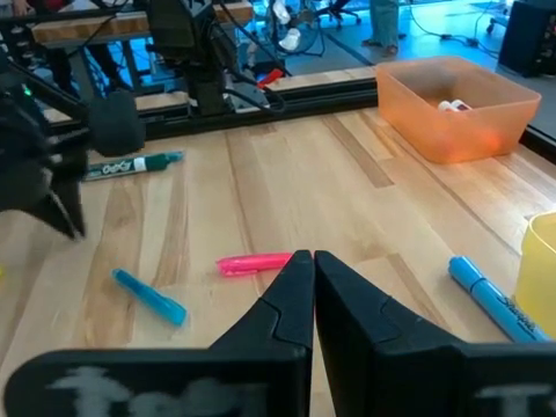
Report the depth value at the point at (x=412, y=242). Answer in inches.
12.9in
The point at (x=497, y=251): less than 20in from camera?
yep
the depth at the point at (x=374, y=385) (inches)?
2.4in
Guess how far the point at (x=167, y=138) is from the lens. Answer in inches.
20.7in
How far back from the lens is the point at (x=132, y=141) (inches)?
12.0in
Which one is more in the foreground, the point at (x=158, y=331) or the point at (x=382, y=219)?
the point at (x=158, y=331)
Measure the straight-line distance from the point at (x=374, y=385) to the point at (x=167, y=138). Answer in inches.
20.1in
